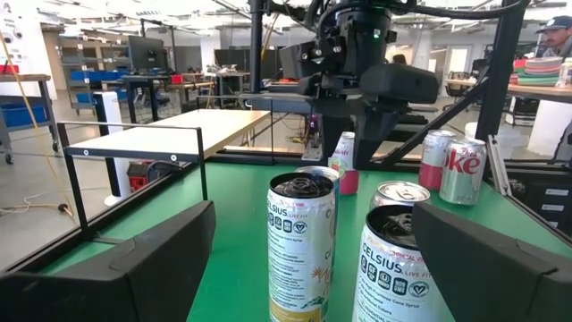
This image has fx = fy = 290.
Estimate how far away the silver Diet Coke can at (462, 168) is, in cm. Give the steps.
Physical size ≈ 12.8 cm
Edge pixels: (456, 203), (469, 138)
Size in the image = √((469 - 456)² + (203 - 138)²) = 66 px
Depth = focal length · physical size / size in the image = 290 · 12.8 / 66 = 56.2 cm
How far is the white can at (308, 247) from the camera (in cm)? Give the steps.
Physical size ≈ 5.3 cm
Edge pixels: (268, 247), (332, 247)
Size in the image = 332 - 268 = 64 px
Depth = focal length · physical size / size in the image = 290 · 5.3 / 64 = 24.0 cm
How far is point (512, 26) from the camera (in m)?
0.62
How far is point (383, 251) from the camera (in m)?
0.16
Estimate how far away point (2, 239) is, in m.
1.94
